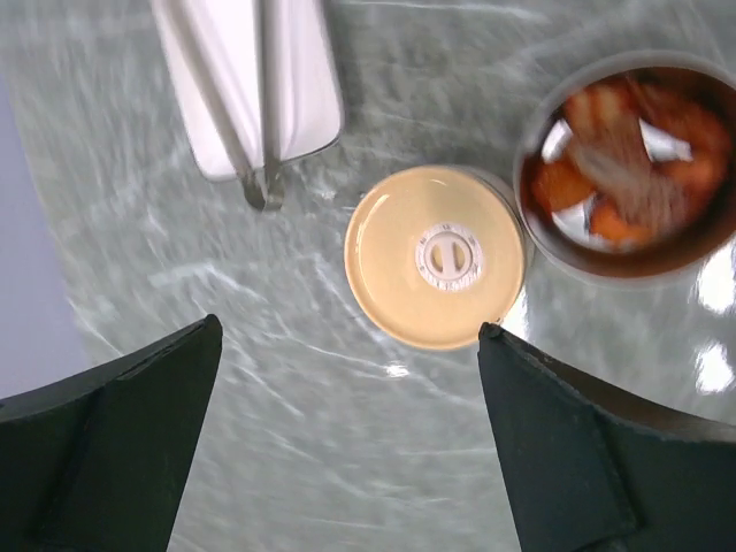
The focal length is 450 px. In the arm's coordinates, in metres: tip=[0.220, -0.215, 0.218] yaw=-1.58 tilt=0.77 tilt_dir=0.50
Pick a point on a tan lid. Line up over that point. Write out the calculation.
Tan lid: at (435, 244)
Spot straight below the gripper: (459, 261)
Error right in the image: about -0.015 m
Error up in the image: about 0.009 m
Image right, in the arm's axes = (cos(yaw), sin(yaw)) = (cos(-1.58), sin(-1.58)) = (-0.009, -1.000)
Image up, in the arm's axes = (-sin(yaw), cos(yaw)) = (1.000, -0.009)
Move = error right * image right + error up * image up = -0.015 * (-0.009, -1.000) + 0.009 * (1.000, -0.009) = (0.009, 0.015) m
New position = tip + move = (0.220, -0.215) + (0.009, 0.015) = (0.229, -0.200) m
Length of the move = sqrt(0.009^2 + 0.015^2) = 0.017 m
Lined up before moving (within 0.02 m)? 0.017 < 0.02, so yes
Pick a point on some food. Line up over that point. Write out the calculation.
Food: at (648, 196)
Spot straight below the gripper: (459, 261)
Error right in the image: about 0.099 m
Error up in the image: about 0.041 m
Image right, in the arm's axes = (cos(yaw), sin(yaw)) = (cos(-1.58), sin(-1.58)) = (-0.009, -1.000)
Image up, in the arm's axes = (-sin(yaw), cos(yaw)) = (1.000, -0.009)
Move = error right * image right + error up * image up = 0.099 * (-0.009, -1.000) + 0.041 * (1.000, -0.009) = (0.040, -0.099) m
New position = tip + move = (0.220, -0.215) + (0.040, -0.099) = (0.260, -0.314) m
Length of the move = sqrt(0.040^2 + (-0.099)^2) = 0.107 m
Lined up before moving (within 0.02 m)? 0.107 >= 0.02, so no
